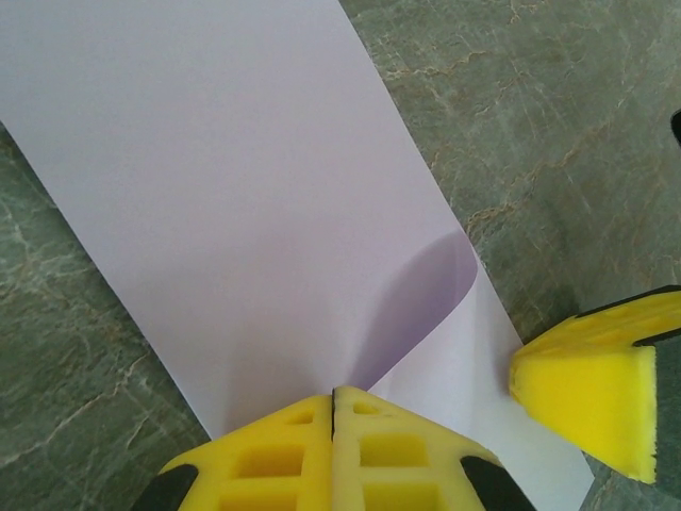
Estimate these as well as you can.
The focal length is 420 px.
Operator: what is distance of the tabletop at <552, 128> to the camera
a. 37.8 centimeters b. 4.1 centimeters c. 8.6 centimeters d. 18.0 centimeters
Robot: d
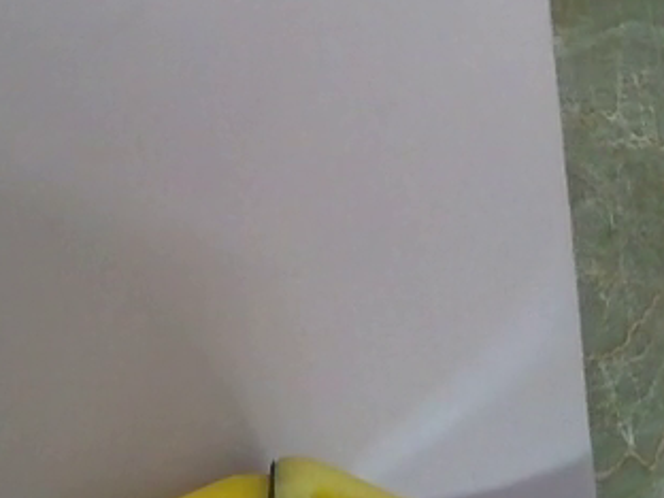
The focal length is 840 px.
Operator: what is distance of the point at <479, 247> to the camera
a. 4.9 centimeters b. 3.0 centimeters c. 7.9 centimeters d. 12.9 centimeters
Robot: d
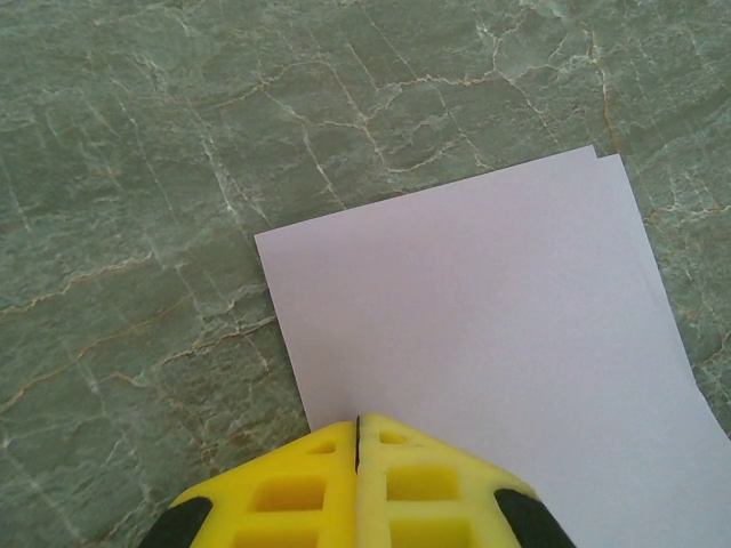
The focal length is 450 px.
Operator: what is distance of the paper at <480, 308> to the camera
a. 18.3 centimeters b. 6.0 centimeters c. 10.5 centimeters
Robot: c
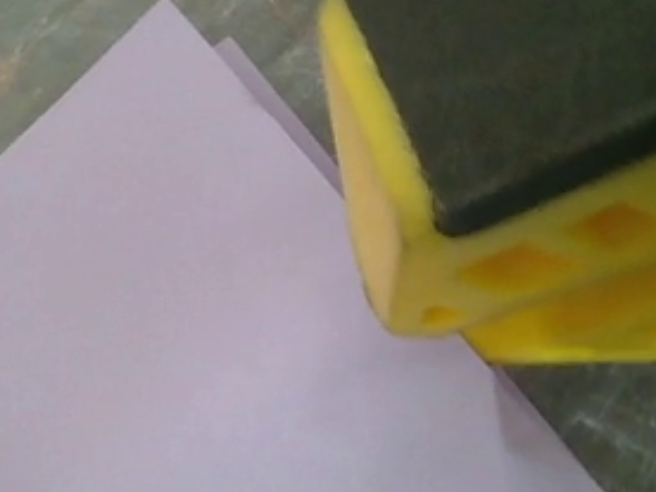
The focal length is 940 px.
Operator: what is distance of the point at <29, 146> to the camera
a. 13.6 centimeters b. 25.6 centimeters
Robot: b
